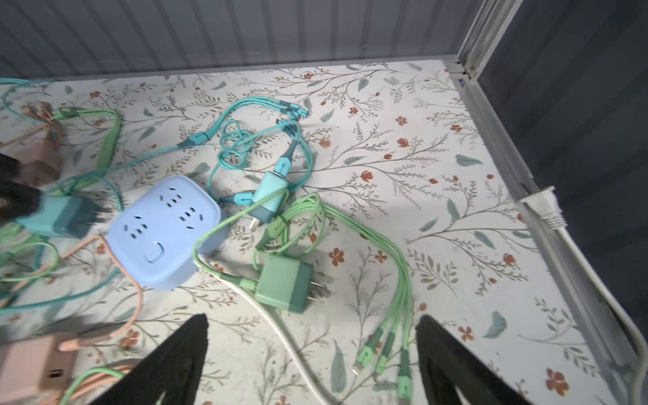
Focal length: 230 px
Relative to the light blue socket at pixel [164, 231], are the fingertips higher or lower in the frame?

In the frame, the fingertips appear lower than the light blue socket at pixel [164, 231].

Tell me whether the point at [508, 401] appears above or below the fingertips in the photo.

The point at [508, 401] appears below the fingertips in the photo.

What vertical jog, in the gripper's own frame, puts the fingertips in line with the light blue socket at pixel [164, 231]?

It's 4.5 cm down.

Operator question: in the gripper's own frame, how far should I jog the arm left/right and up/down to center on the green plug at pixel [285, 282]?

Go 2.3 cm left and 6.8 cm down.

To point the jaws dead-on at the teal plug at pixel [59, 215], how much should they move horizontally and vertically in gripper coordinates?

It's 27.6 cm left and 4.2 cm down in the gripper's frame.

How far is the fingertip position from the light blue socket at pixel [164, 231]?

It's 20.2 cm.

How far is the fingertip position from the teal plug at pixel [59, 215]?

It's 32.0 cm.

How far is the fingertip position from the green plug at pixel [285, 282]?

It's 11.4 cm.

